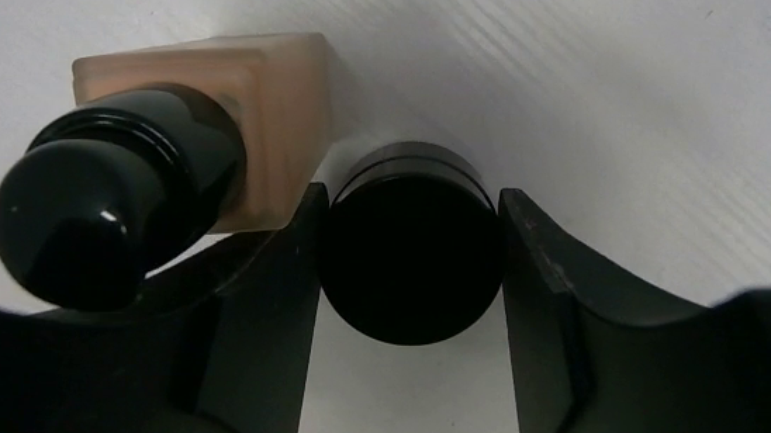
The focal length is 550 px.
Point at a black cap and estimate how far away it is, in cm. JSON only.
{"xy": [120, 184], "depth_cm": 6.2}
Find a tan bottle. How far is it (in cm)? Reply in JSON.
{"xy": [266, 79], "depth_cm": 9.2}
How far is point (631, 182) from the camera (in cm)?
16.1
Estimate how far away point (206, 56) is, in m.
0.09
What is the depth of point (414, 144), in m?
0.15
